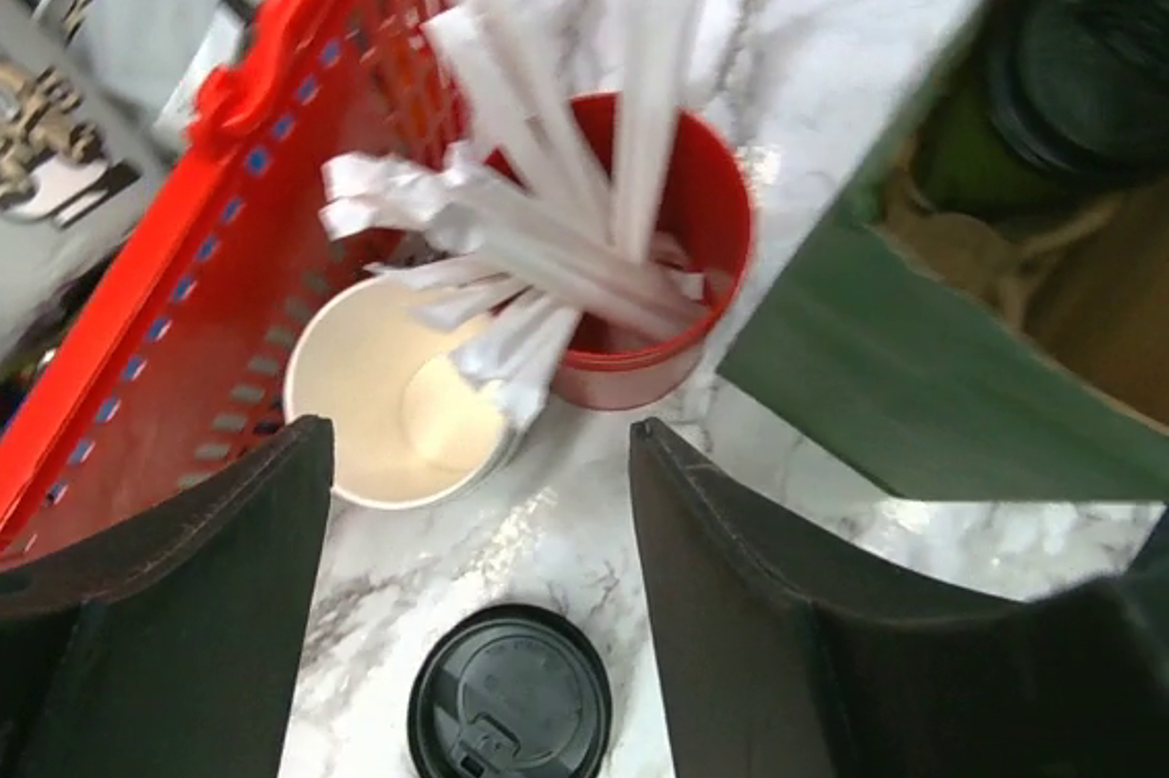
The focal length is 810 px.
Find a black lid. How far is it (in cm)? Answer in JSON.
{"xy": [511, 712], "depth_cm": 37.5}
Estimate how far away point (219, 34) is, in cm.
29.5
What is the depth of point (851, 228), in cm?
18.4
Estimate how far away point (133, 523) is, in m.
0.09
